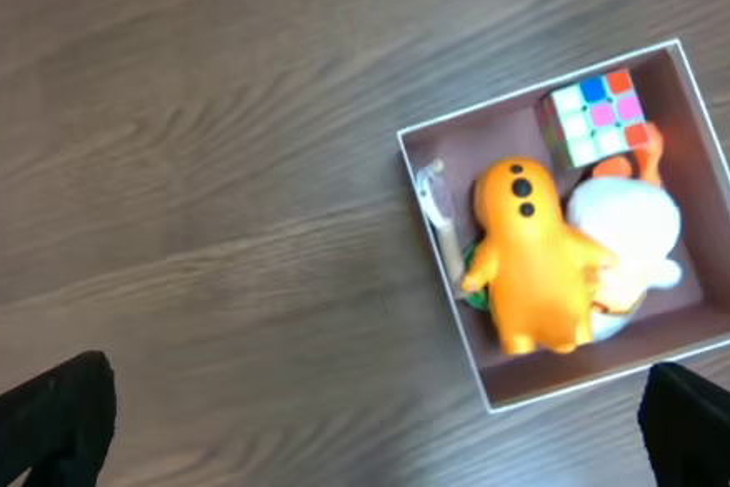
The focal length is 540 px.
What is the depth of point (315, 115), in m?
0.455
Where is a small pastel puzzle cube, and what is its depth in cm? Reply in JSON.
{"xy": [592, 120], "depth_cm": 38.0}
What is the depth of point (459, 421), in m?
0.435
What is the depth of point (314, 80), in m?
0.456
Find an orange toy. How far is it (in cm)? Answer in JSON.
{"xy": [540, 261], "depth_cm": 36.2}
